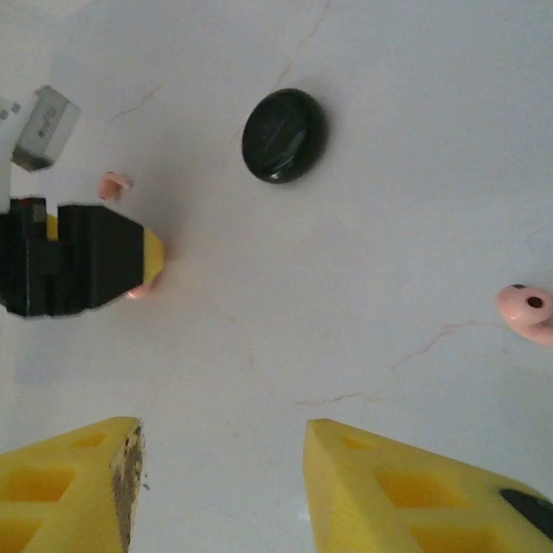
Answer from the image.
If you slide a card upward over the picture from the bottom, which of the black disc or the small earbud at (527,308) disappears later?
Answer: the black disc
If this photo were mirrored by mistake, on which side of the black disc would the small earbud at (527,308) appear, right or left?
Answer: left
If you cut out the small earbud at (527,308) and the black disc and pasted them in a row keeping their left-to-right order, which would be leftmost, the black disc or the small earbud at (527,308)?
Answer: the black disc
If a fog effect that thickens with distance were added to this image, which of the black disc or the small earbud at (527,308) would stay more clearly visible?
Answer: the small earbud
